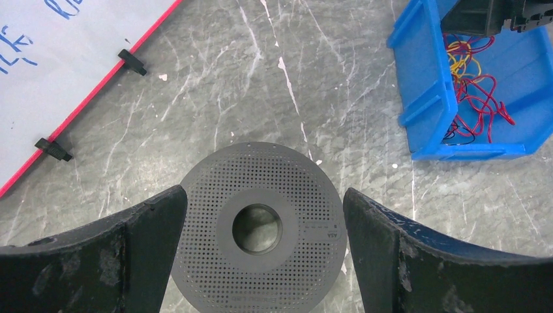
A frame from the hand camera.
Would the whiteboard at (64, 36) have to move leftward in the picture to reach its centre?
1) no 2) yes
1
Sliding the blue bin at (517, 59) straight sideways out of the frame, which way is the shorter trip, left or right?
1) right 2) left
1
